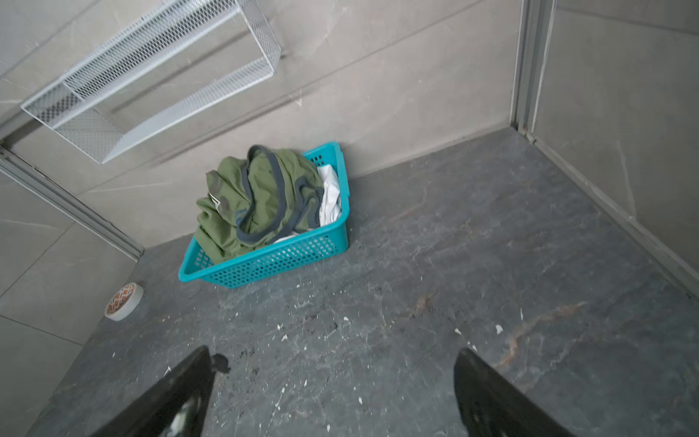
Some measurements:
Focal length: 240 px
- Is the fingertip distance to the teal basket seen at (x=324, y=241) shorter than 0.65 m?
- yes
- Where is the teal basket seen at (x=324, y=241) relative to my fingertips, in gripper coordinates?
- 0.015 m to the left / 0.143 m down / 0.309 m forward
